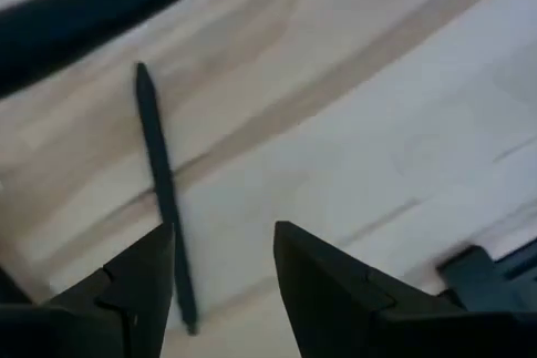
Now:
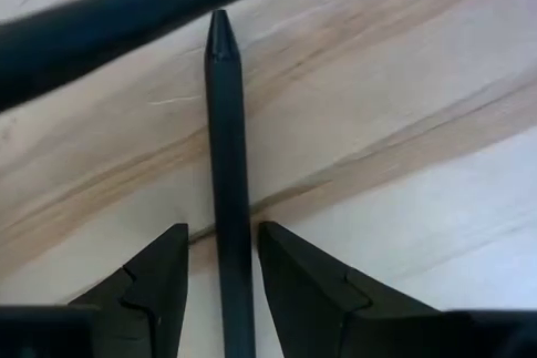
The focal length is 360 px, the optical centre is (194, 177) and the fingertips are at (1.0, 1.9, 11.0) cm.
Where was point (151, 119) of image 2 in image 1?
[109, 125]
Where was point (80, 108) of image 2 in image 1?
[66, 122]
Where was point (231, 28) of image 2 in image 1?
[147, 70]
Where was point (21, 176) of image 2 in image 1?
[34, 168]
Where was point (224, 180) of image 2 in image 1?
[154, 155]
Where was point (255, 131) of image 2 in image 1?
[171, 124]
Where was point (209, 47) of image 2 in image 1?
[135, 82]
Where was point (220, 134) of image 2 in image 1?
[149, 132]
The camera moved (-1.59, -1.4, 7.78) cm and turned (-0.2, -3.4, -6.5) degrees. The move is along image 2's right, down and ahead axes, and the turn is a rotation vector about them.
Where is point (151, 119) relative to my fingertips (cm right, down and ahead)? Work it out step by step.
Match in image 1: (109, 125)
Lens distortion: small
Without the rotation = (109, 125) rotated by (0.2, 3.4, 6.5) degrees = (138, 116)
Parallax in x = 138 - 151 = -13 px
Pixels from centre = 138 - 194 = -56 px
Depth = (focal length × move right - pixels from centre × move ahead) / parallax = (360 × (-1.59) - (-56) × 7.78) / (-13) = (-572.4 - (-435.68)) / (-13) = -136.72 / (-13) = 10.5 cm
Right of the camera = (x - centre x) × depth / focal length = (151 - 194) × 10.5 / 360 = -1.3 cm
Down from the camera = (y - centre y) × depth / focal length = (119 - 177) × 10.5 / 360 = -1.7 cm
Offset = (right, down, depth) - fingertips = (-1.3, -1.7, 10.5) - (1.0, 1.9, 11.0) = (-2.3, -3.6, -0.5) cm
Would the fingertips close on that exact spot? no
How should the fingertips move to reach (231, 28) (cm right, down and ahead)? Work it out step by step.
Match in image 1: (147, 70)
Lens distortion: small
Without the rotation = (147, 70) rotated by (0.2, 3.4, 6.5) degrees = (181, 66)
Parallax in x = 181 - 231 = -50 px
Pixels from centre = 181 - 194 = -13 px
Depth = (focal length × move right - pixels from centre × move ahead) / parallax = (360 × (-1.59) - (-13) × 7.78) / (-50) = (-572.4 - (-101.14)) / (-50) = -471.26 / (-50) = 9.4 cm
Right of the camera = (x - centre x) × depth / focal length = (231 - 194) × 9.4 / 360 = 1.0 cm
Down from the camera = (y - centre y) × depth / focal length = (28 - 177) × 9.4 / 360 = -3.9 cm
Offset = (right, down, depth) - fingertips = (1.0, -3.9, 9.4) - (1.0, 1.9, 11.0) = (0.0, -5.8, -1.6) cm
Would the fingertips close on that exact spot? no
